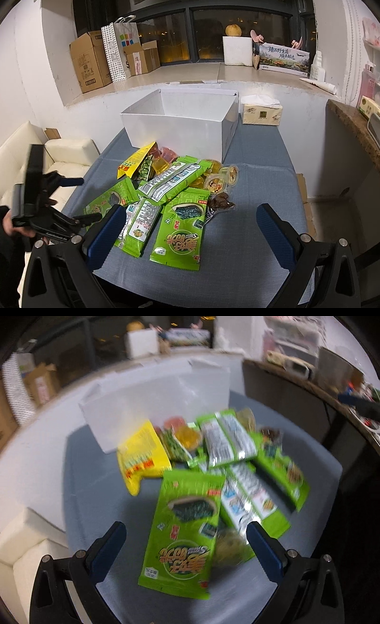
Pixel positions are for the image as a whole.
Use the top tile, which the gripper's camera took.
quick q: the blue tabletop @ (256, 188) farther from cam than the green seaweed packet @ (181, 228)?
yes
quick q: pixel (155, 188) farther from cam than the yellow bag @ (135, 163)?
no
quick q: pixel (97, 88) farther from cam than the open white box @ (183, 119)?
yes
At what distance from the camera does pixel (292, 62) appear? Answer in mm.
597 mm
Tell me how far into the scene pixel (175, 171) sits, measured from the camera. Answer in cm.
31.1 cm
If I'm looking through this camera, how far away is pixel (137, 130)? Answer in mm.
407 mm
